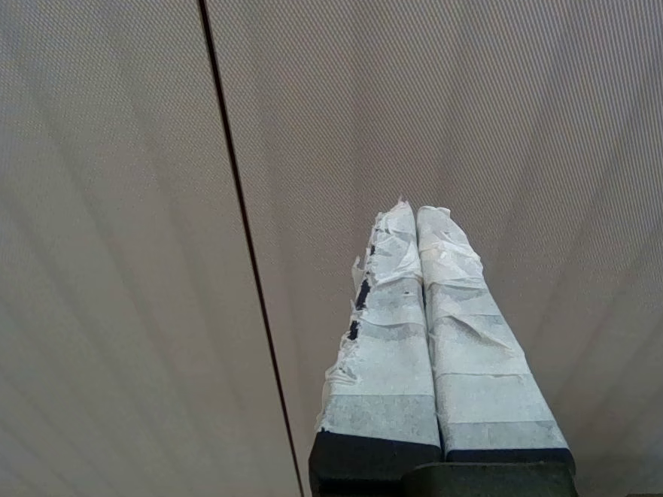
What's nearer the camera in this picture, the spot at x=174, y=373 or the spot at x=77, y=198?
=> spot at x=77, y=198
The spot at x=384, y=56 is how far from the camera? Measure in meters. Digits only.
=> 0.291
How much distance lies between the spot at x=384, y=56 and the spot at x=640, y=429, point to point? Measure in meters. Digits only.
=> 0.592
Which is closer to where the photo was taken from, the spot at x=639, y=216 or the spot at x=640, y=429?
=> spot at x=639, y=216
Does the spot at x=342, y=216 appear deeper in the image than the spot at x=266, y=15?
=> yes
